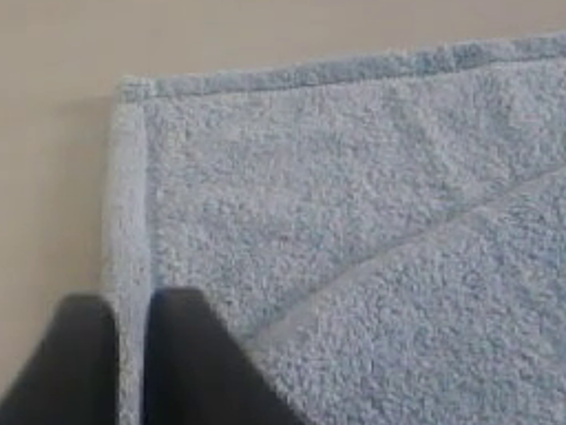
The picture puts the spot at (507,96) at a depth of 19.0 inches.
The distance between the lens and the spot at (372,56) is 20.2 inches.
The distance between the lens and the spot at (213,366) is 3.9 inches.
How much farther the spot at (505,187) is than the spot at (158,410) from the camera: 13.2 inches.
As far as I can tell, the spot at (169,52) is 21.1 inches from the camera.
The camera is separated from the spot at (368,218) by 16.7 inches.
